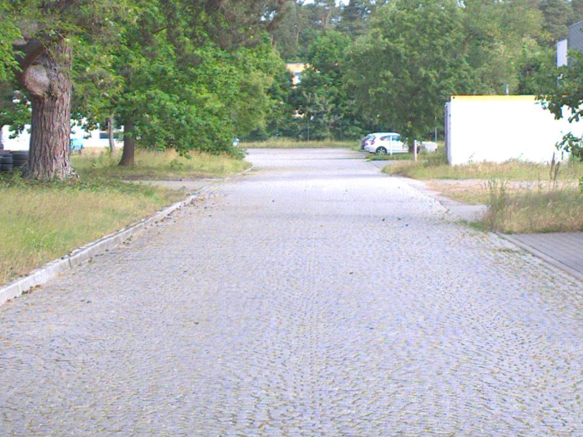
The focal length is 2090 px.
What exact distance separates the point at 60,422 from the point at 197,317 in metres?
6.40

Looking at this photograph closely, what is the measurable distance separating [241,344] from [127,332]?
1653mm

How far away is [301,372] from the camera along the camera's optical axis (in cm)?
1371

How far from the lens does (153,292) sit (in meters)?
20.9

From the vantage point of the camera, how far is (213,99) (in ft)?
251

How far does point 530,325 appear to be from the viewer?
17428mm

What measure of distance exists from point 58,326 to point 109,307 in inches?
80.1

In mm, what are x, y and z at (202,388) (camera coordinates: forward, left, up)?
(12767, 544, -1031)

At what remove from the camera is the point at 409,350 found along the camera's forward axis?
15039mm

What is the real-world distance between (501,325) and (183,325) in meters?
2.63

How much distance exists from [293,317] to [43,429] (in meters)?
6.60

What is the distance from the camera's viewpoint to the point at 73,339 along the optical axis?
1594 cm

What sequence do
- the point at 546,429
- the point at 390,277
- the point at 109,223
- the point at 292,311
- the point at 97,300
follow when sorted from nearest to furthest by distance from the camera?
the point at 546,429
the point at 292,311
the point at 97,300
the point at 390,277
the point at 109,223

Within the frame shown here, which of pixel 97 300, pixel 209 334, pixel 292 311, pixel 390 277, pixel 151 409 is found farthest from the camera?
pixel 390 277

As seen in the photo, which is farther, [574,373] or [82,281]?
[82,281]

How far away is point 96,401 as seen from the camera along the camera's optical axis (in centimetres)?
1230

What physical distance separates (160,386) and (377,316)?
17.1 ft

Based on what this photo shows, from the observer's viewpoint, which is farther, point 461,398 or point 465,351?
point 465,351

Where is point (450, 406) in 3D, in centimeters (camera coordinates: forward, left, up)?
(1194, -91, -106)

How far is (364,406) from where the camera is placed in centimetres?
1183

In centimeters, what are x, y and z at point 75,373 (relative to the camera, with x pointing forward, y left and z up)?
(1390, 143, -103)

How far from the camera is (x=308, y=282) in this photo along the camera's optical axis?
21.8 metres

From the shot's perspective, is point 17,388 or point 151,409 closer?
point 151,409
